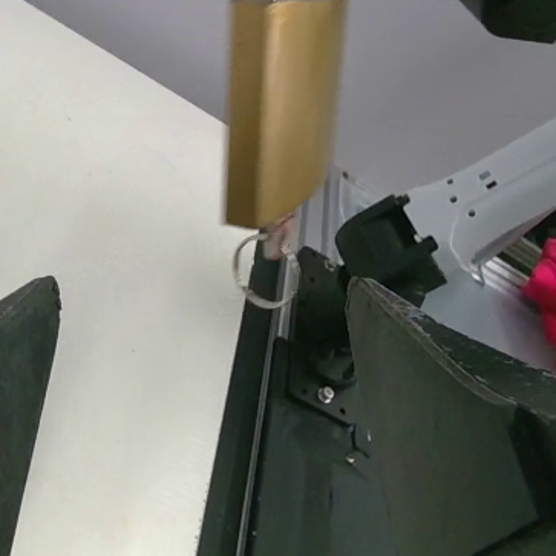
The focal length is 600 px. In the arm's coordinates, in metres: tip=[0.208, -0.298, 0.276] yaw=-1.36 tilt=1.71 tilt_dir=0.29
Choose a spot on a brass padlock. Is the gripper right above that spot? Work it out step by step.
Brass padlock: at (288, 40)
Going straight down, the gripper lands at: (202, 291)
Offset right in the image ≈ -0.010 m, ignoring height (the point only appears right of the landing spot because of the viewpoint)
Offset up in the image ≈ 0.025 m
Image right, in the arm's axes = (cos(yaw), sin(yaw)) = (cos(-1.36), sin(-1.36)) = (0.209, -0.978)
Image up, in the arm's axes = (-sin(yaw), cos(yaw)) = (0.978, 0.209)
Move = offset right × image right + offset up × image up = -0.010 × (0.209, -0.978) + 0.025 × (0.978, 0.209) = (0.022, 0.015) m
New position = tip + move = (0.208, -0.298) + (0.022, 0.015) = (0.230, -0.283) m
Distance to move = √(0.022² + 0.015²) = 0.027 m
Lined up (within 0.02 m)? 0.027 ≥ 0.02, so no
